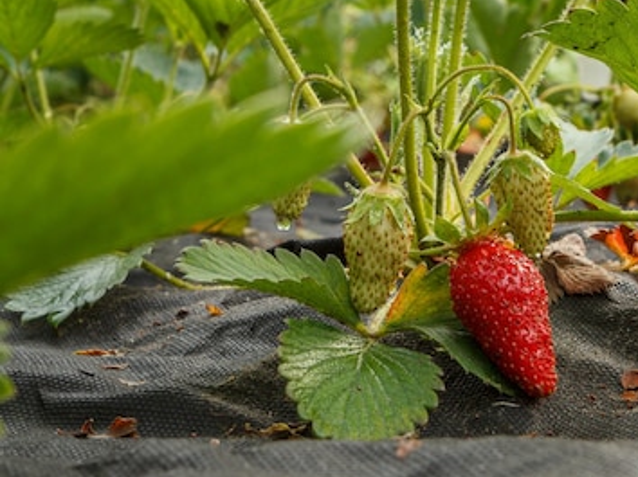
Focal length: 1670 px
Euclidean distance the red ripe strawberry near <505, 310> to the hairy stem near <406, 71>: 0.076 m.
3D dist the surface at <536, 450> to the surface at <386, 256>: 0.080 m.
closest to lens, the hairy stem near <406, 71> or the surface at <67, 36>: The hairy stem near <406, 71>.
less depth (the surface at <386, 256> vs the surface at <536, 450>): The surface at <536, 450>.
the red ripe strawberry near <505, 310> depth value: 0.444 m.
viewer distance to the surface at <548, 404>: 0.455 m.
